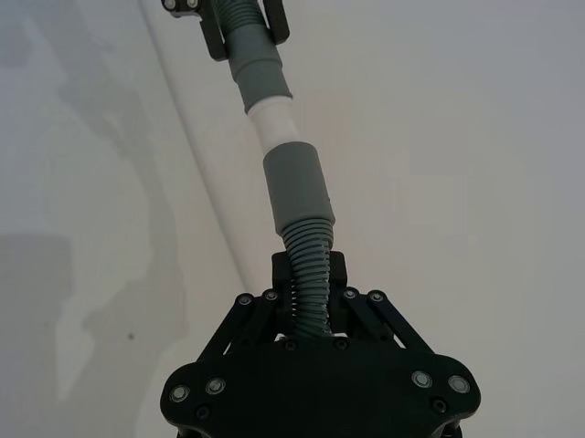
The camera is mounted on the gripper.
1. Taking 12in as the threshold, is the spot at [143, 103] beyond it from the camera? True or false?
true
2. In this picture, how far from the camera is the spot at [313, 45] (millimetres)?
472mm
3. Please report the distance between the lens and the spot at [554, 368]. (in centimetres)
31.6cm
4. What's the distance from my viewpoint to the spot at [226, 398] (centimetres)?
9.9cm
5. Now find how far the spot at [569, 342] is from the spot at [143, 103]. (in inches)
19.6in
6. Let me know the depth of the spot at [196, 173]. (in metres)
0.420m
